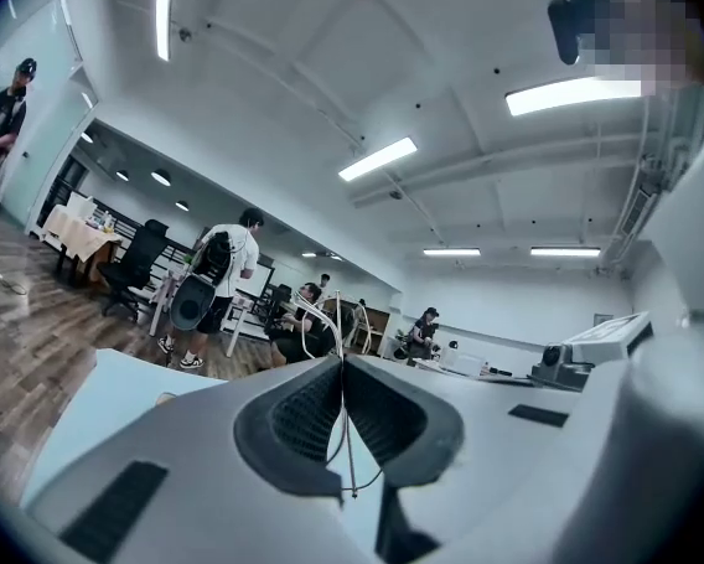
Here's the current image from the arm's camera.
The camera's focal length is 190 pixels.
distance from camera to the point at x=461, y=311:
4.47m.
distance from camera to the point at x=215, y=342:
2.04m.
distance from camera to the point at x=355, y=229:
4.34m.
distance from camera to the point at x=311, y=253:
5.60m.
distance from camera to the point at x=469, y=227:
3.59m.
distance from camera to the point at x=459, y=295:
4.62m.
